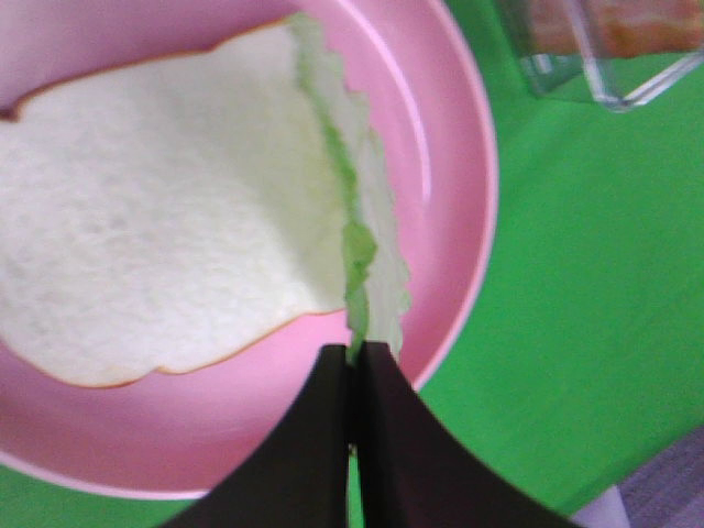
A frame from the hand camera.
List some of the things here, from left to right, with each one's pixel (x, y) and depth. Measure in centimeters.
pink plate: [156, 436]; 19.3 cm
white bread slice: [169, 213]; 17.2 cm
clear plastic container: [620, 55]; 18.9 cm
brown food slice: [626, 29]; 17.9 cm

